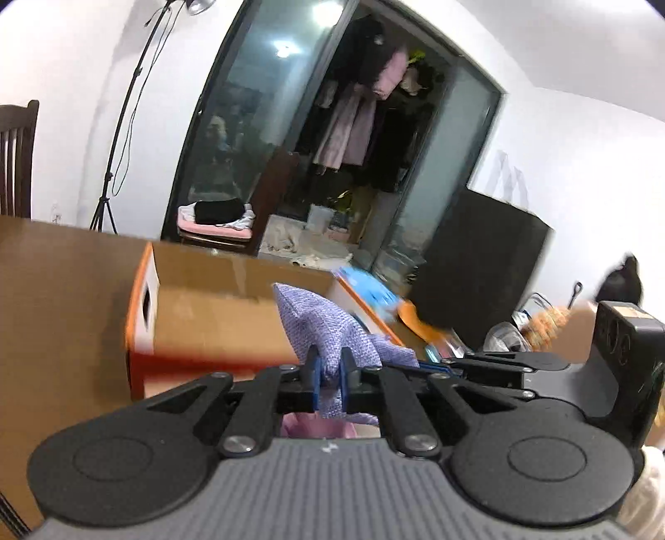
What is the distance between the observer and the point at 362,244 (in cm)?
379.4

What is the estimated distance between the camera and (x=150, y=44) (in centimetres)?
105.5

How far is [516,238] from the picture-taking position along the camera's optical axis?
0.527 meters

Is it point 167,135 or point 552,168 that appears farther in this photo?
point 552,168

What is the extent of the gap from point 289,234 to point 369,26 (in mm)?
2321

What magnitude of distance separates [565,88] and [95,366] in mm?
3597

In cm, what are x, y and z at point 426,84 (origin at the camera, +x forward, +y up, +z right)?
(257.9, 195.2, 94.4)

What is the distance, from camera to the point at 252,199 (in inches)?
69.70

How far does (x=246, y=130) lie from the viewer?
5.794 ft

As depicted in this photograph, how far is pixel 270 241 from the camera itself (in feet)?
9.859

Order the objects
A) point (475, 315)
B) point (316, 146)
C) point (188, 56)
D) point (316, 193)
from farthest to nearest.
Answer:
point (316, 193)
point (316, 146)
point (188, 56)
point (475, 315)

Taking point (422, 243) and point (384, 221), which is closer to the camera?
point (422, 243)

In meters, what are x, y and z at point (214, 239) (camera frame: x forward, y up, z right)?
(1.513, 0.203, -0.607)

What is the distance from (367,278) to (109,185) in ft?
5.279

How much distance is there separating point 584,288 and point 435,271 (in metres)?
2.136

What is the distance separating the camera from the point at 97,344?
0.272 m

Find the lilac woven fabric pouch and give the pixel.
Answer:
(328, 328)

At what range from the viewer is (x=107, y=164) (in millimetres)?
1218
